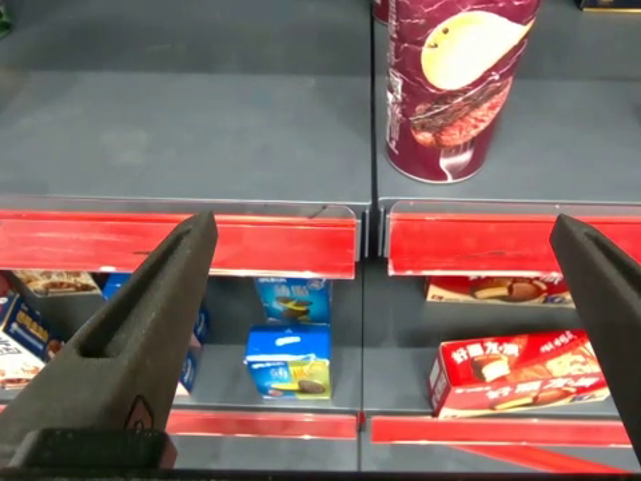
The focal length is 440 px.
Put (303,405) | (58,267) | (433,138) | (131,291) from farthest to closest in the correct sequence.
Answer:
1. (303,405)
2. (58,267)
3. (433,138)
4. (131,291)

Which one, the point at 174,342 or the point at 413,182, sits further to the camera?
the point at 413,182

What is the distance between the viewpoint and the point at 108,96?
35.0 cm

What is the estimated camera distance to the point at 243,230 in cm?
26.4

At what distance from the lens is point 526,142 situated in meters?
0.279

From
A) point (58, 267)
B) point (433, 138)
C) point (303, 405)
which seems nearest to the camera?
point (433, 138)

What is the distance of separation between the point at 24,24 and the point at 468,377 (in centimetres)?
56.9

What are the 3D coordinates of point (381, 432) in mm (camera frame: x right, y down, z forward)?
(80, 252, 569)

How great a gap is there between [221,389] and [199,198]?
0.377 meters

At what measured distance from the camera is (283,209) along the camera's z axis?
10.48 inches

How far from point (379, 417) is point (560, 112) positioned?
1.394 ft

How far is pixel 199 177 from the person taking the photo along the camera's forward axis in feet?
0.938

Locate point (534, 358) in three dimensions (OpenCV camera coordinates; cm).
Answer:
(24.3, 13.4, 47.6)

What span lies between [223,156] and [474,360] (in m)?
0.359

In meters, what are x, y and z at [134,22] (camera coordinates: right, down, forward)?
(-0.174, -0.205, 0.423)

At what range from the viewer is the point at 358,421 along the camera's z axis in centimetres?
56.7

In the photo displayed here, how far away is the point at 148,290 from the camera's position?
0.092 meters

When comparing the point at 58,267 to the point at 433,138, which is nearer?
the point at 433,138

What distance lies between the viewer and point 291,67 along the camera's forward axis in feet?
1.172

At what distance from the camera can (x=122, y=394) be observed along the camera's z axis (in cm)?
7.3

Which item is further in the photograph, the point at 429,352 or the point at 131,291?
the point at 429,352

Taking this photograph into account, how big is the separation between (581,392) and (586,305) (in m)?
0.495

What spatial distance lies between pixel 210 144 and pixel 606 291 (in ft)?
0.868
